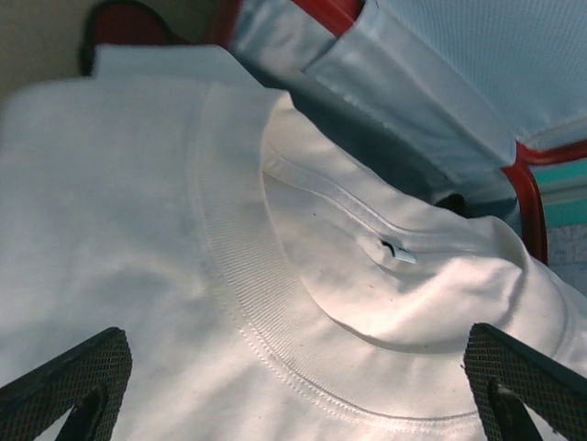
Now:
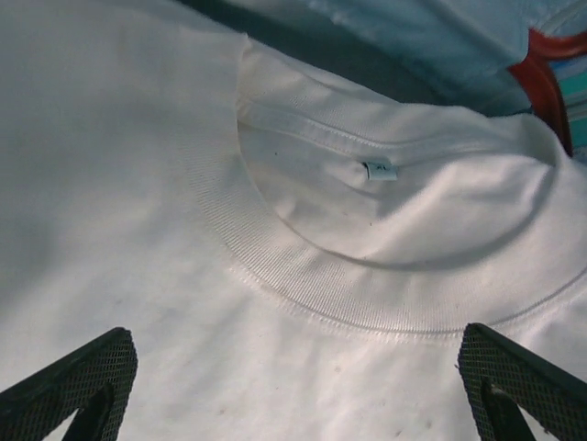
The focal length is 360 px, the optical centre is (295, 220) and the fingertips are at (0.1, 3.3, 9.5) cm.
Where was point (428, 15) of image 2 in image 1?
[439, 122]
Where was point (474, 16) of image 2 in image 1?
[479, 133]
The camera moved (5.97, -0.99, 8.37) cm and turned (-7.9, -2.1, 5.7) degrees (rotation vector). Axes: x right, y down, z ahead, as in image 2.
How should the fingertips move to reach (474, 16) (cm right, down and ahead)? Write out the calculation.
Match in image 1: (479, 133)
Lens distortion: small
Corrected for the turn = (479, 133) rotated by (7.9, 2.1, -5.7) degrees = (493, 56)
Shift in y = 56 - 16 = 40 px
Pixels from centre = 56 - 220 = -164 px
Depth = (focal length × move down - pixels from centre × move ahead) / shift = (360 × (-0.99) - (-164) × 8.37) / 40 = (-356.4 - (-1372.68)) / 40 = 1016.28 / 40 = 25.4 cm
Right of the camera ≈ 12.9 cm
Down from the camera ≈ -14.7 cm
Offset = (right, down, depth) - fingertips = (12.9, -14.7, 25.4) - (0.1, 3.3, 9.5) = (12.8, -18.0, 15.9) cm
Would closing now pinch that exact spot? no
